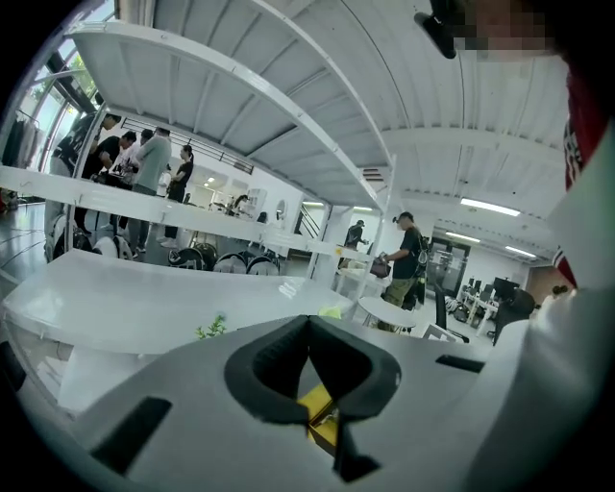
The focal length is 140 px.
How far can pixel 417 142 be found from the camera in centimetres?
148.6

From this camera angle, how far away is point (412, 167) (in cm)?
229.6

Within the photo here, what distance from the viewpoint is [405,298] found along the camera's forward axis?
7.071 feet

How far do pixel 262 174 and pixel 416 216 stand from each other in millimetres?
6015

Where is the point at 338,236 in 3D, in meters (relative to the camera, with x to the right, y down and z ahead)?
(0.349, -0.084, 1.567)

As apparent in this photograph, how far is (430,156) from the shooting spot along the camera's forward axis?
177.3 centimetres

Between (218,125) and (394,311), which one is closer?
(218,125)

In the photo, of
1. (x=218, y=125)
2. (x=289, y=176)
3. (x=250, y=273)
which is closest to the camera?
(x=218, y=125)

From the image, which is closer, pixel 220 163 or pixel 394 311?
pixel 394 311

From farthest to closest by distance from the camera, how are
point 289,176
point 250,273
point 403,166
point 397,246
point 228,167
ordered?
point 228,167 > point 397,246 > point 403,166 > point 250,273 > point 289,176

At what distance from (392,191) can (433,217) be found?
1.988 metres

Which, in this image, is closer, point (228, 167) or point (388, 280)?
point (388, 280)

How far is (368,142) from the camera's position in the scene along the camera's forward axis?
3.045 ft

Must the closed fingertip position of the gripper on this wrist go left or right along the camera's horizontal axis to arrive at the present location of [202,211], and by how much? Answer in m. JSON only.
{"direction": "left", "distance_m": 0.255}

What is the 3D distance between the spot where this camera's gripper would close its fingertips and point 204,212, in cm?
33.9

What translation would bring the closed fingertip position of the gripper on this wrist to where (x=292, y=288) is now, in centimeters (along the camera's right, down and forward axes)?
(-12.1, 29.7, 99.9)

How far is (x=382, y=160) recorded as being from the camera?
108.6 centimetres

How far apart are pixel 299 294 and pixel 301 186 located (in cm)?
88.6

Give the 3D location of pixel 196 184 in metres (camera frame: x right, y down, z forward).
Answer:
(-4.434, -2.395, 4.746)

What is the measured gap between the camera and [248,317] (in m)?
0.571

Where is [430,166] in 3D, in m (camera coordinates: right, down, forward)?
(2.288, -1.450, 2.016)

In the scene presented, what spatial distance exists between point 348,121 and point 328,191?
0.549 meters

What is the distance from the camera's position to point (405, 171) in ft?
8.258

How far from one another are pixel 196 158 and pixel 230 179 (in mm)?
1696

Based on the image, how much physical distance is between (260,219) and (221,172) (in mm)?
3175

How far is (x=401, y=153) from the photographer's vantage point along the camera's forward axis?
207.0 cm

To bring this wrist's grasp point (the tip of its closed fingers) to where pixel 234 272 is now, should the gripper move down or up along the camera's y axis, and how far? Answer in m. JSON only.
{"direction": "down", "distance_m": 0.178}
